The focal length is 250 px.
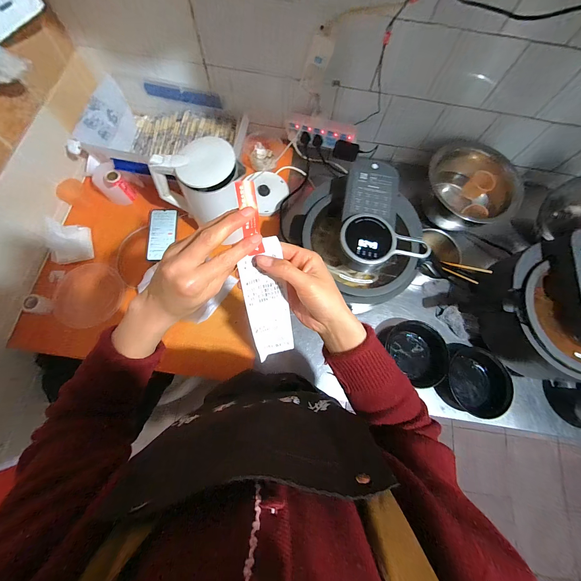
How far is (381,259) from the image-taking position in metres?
0.523

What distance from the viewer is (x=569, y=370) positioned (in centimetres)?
57.3

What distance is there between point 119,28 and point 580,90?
1.209 meters

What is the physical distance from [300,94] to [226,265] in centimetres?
69.5

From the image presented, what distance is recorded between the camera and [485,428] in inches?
56.23

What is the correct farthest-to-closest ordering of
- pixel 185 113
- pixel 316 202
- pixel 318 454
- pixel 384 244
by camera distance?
pixel 185 113 → pixel 316 202 → pixel 384 244 → pixel 318 454

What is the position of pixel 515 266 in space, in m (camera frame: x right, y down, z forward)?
(0.567, -0.060, 0.639)

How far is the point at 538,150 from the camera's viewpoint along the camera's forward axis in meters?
0.804

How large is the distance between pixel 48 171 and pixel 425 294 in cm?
111.1

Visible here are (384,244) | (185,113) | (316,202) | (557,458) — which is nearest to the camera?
(384,244)

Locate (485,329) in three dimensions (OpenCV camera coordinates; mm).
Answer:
(530, 105, 688)

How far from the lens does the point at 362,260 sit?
528mm

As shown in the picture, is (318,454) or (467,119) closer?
(318,454)

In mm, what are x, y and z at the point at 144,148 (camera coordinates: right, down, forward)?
(-456, -445, 791)

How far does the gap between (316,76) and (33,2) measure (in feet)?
1.972

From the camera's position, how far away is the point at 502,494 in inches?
50.87

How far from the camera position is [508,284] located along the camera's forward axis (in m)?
0.634

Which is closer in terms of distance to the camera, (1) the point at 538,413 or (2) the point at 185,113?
(1) the point at 538,413

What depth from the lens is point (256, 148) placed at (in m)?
0.826

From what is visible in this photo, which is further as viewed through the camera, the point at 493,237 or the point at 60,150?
the point at 493,237

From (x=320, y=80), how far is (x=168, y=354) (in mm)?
818

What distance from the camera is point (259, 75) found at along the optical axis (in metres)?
0.705

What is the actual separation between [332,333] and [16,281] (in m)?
0.816
